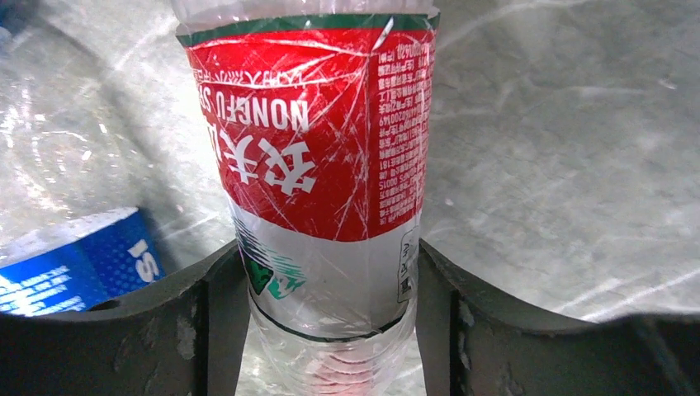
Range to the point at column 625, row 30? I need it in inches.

4.6in.

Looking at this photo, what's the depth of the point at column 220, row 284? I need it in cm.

10.1cm.

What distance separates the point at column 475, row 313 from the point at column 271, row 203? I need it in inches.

2.1in.

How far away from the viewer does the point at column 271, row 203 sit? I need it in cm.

9.2cm.

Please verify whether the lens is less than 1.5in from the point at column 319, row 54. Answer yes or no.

No.

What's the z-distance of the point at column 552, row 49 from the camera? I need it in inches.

4.8in.

